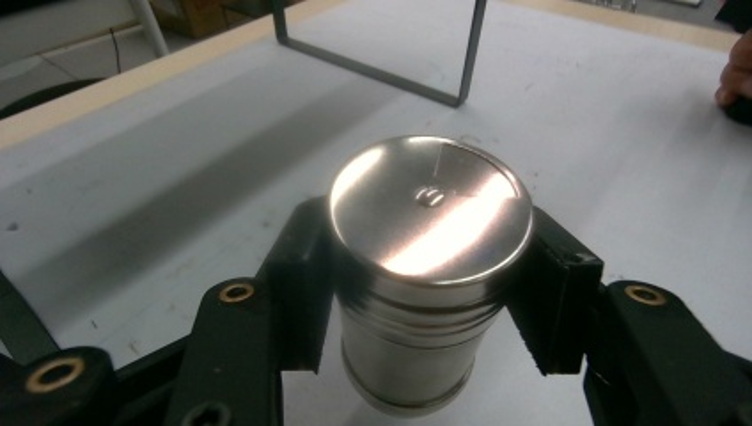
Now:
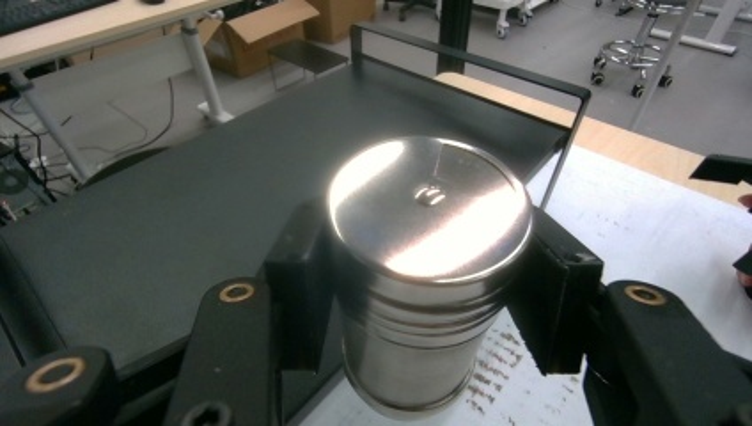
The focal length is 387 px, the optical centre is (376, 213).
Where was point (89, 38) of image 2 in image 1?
out of view
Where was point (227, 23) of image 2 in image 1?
out of view
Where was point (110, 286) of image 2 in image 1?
out of view
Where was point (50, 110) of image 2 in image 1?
out of view
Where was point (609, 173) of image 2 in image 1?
[570, 27]
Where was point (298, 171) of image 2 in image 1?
out of view
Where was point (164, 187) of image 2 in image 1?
out of view
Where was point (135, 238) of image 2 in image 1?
out of view
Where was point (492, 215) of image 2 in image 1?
moved
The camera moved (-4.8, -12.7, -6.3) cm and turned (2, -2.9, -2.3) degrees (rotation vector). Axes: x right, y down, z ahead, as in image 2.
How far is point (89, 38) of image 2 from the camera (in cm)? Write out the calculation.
Same point in image 1: out of view, so can't triangulate
Depth by eye ≈ 92.2 cm
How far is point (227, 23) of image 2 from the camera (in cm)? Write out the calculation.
Same point in image 1: out of view, so can't triangulate
Depth by eye ≈ 190.4 cm
